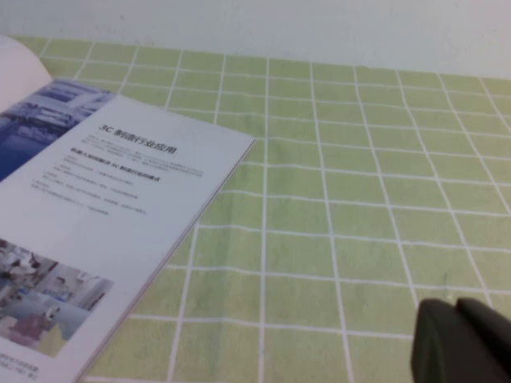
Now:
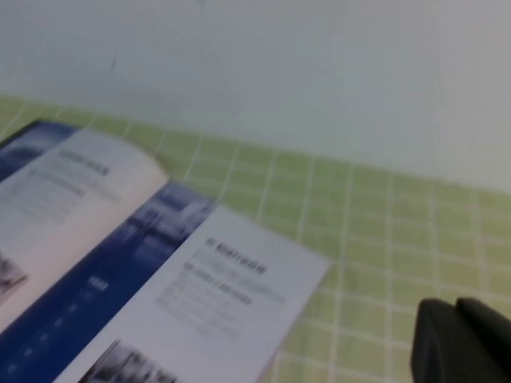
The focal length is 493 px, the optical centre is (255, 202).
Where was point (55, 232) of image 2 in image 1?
out of view
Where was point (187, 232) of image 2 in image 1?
[76, 120]
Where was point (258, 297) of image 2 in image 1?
[168, 173]
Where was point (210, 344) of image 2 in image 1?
[107, 221]
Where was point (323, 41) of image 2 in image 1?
out of view
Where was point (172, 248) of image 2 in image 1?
[55, 136]
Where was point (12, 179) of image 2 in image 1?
out of view
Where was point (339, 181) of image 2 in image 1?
[257, 74]
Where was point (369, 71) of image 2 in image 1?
out of view
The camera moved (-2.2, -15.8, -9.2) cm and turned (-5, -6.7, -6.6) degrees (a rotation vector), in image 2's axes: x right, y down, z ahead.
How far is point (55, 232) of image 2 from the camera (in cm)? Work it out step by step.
Same point in image 1: out of view, so can't triangulate
Estimated depth ~ 50.7 cm
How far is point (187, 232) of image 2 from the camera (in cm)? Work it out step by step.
Same point in image 1: (76, 120)
Lens distortion: small
Corrected for the turn = (76, 120) rotated by (5, 6.7, 6.6) degrees = (149, 62)
Parallax in y = 62 - 232 = -170 px
Pixels from centre = 62 - 202 = -140 px
Depth = (focal length * move down - pixels from centre * move ahead) / parallax = (493 * (-15.8) - (-140) * (-9.2)) / (-170) = (-7789.4 - 1288) / (-170) = -9077.4 / (-170) = 53.4 cm
